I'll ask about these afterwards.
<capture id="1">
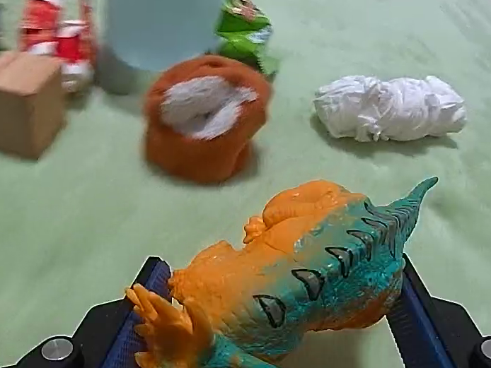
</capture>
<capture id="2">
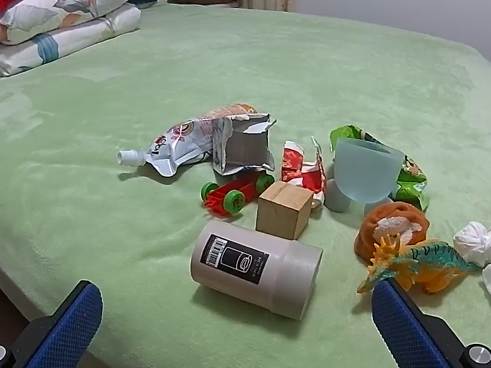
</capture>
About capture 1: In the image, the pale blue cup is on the left.
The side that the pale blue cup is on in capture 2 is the right.
